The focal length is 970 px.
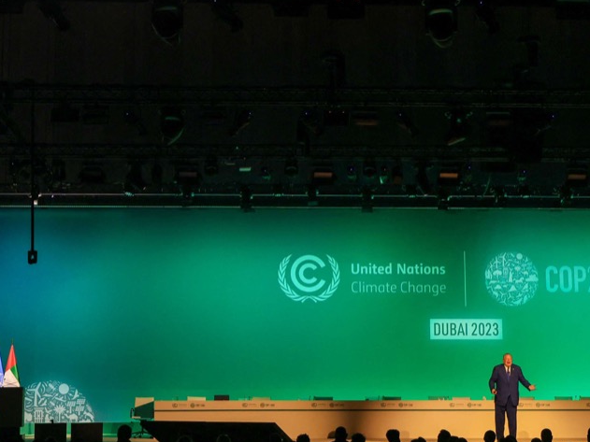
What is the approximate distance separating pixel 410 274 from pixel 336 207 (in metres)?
2.05

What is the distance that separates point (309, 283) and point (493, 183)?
417 centimetres

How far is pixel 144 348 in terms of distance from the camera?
19.4 meters

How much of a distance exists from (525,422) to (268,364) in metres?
5.21

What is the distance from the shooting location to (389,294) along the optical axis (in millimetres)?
20000

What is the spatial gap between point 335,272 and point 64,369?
5824 millimetres

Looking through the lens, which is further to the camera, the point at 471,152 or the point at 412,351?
the point at 412,351

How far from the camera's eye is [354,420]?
16.8 m

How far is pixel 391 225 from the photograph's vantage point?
66.2 ft

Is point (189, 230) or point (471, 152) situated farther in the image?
point (189, 230)

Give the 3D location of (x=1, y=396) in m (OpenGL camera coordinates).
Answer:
(-4.33, -2.60, -14.02)

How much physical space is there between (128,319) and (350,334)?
14.8 feet

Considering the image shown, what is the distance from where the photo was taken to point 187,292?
19697 millimetres

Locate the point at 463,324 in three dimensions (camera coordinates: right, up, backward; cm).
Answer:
(342, -212, -2001)

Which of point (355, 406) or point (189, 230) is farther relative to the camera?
point (189, 230)

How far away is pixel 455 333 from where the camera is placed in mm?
19954

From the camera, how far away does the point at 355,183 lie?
1903cm

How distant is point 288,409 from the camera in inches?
658

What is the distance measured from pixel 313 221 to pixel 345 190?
4.81 feet

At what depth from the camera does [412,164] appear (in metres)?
19.2

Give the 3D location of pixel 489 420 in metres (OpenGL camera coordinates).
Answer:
(3.36, -3.48, -17.08)
